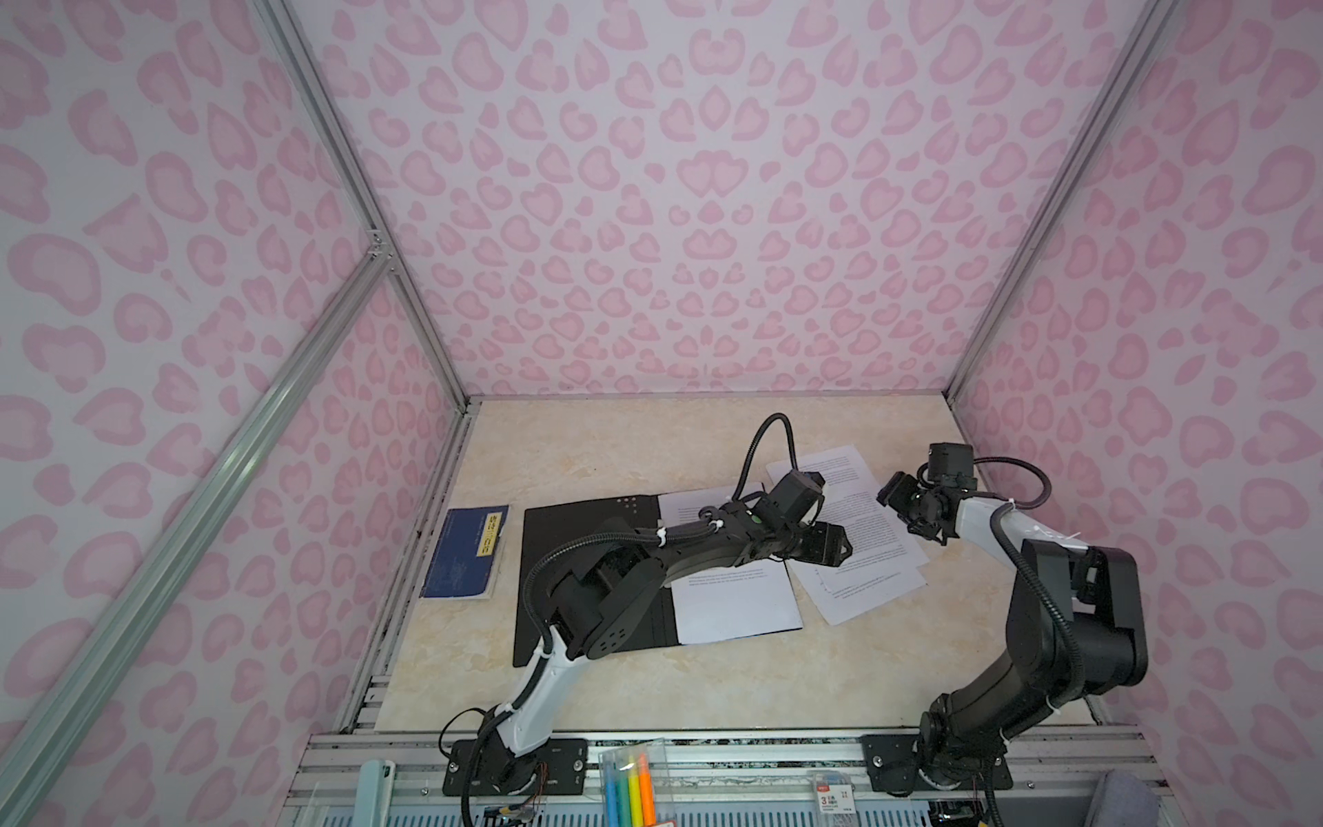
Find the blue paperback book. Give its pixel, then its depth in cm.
(465, 555), 95.6 cm
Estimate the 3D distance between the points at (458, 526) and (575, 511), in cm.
22.5
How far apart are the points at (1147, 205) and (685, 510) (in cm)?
87.6
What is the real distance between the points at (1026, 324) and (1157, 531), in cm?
44.9
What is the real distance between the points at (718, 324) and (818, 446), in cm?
34.5
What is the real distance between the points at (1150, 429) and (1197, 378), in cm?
9.9
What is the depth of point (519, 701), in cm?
60.1
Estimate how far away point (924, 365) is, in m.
1.207
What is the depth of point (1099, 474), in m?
0.854
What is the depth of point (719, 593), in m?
0.918
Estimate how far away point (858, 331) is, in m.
1.136
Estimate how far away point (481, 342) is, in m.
1.153
